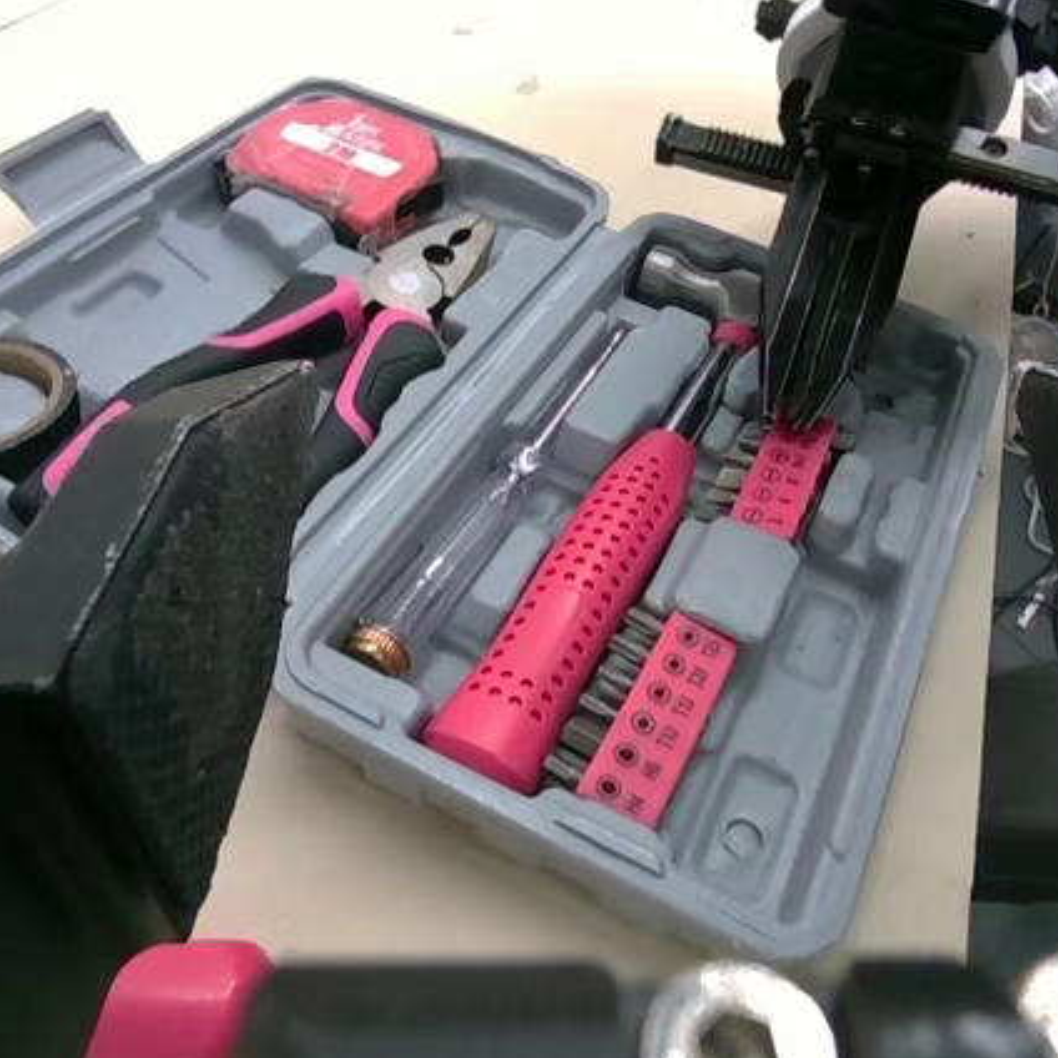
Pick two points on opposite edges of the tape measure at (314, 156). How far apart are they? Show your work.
Physical size ≈ 6.3 cm
Edges: (242, 134), (426, 191)
Apparent size = sqrt((426 - 242)^2 + (191 - 134)^2) = 193 px
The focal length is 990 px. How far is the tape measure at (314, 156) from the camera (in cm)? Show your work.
Depth = focal length * physical size / apparent size = 990 * 6.3 / 193 = 32.3 cm
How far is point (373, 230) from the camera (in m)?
0.307
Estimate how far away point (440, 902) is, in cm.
17.8
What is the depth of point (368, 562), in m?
0.216
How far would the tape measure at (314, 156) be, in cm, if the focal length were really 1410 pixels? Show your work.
Depth = focal length * physical size / apparent size = 1410 * 6.3 / 193 = 46.0 cm
